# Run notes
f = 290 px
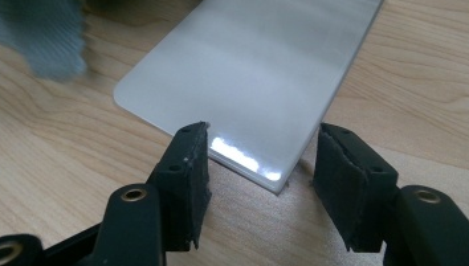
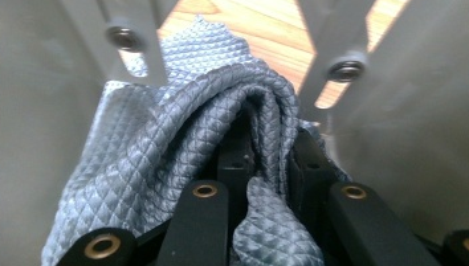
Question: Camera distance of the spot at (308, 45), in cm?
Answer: About 14.5 cm

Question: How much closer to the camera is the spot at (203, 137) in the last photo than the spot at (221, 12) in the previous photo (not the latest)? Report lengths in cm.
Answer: 7.0 cm

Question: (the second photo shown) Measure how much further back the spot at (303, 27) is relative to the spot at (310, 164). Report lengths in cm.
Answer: About 6.8 cm

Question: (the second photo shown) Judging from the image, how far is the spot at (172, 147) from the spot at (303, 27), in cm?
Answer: About 10.0 cm

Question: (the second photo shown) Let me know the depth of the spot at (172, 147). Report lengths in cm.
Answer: About 9.2 cm

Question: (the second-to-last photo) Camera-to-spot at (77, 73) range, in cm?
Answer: About 13.7 cm

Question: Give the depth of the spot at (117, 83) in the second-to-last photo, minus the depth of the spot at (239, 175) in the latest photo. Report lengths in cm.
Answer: 5.5 cm

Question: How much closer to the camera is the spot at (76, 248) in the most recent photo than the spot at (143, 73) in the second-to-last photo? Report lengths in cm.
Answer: 7.8 cm

